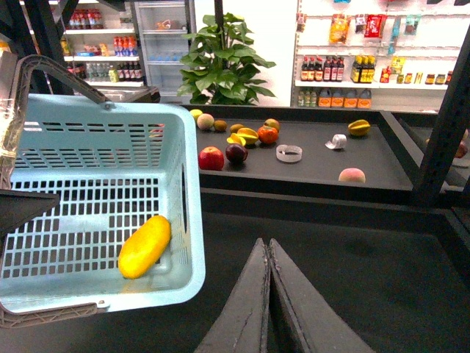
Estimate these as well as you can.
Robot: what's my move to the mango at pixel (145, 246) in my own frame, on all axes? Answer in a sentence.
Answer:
I'd say 16.5cm left, 28.3cm down and 30.3cm forward.
